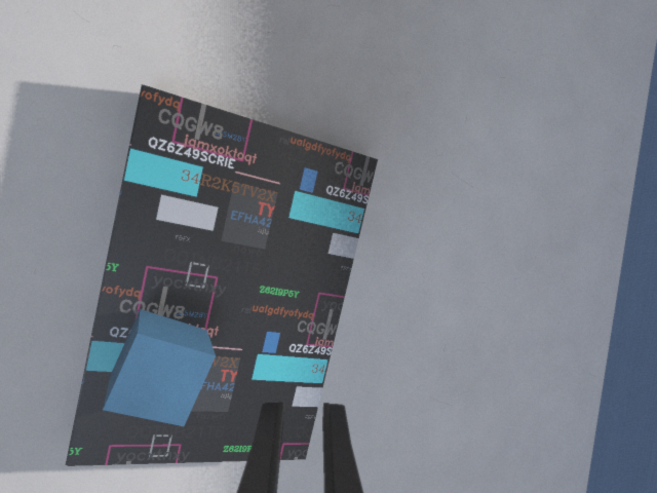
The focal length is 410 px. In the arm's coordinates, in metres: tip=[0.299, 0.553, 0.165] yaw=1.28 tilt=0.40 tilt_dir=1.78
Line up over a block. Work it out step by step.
Block: at (159, 370)
Where the gripper would land: (234, 301)
Offset right in the picture: about -0.041 m
Offset up in the picture: about -0.020 m
Picture right, in the arm's axes = (cos(yaw), sin(yaw)) = (cos(1.28), sin(1.28)) = (0.287, 0.958)
Picture up, in the arm's axes = (-sin(yaw), cos(yaw)) = (-0.958, 0.287)
Move = offset right * picture right + offset up * picture up = -0.041 * (0.287, 0.958) + (-0.020) * (-0.958, 0.287) = (0.007, -0.045) m
Target = tip + move = (0.299, 0.553) + (0.007, -0.045) = (0.306, 0.508) m
Length of the move = sqrt(0.007^2 + (-0.045)^2) = 0.046 m
Lined up before moving (within 0.02 m)? 0.046 >= 0.02, so no
